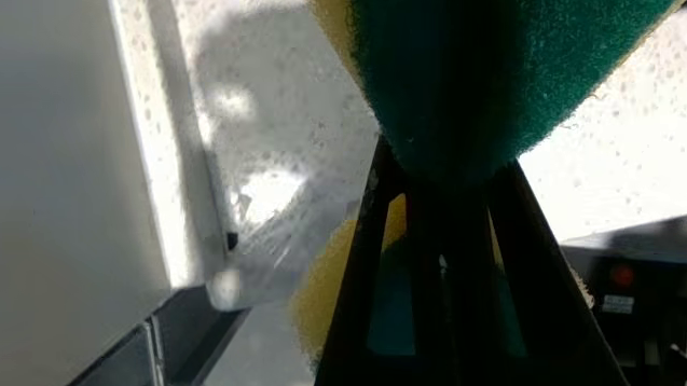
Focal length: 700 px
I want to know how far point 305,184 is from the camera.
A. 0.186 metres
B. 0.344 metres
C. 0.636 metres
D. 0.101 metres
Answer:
B
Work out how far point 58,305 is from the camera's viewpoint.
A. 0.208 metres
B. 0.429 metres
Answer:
A
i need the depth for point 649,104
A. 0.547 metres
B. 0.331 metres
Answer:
B
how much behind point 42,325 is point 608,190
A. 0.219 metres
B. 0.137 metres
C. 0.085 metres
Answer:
B
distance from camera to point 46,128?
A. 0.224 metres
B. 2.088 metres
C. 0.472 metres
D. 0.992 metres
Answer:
A
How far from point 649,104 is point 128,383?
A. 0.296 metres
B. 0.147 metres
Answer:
A
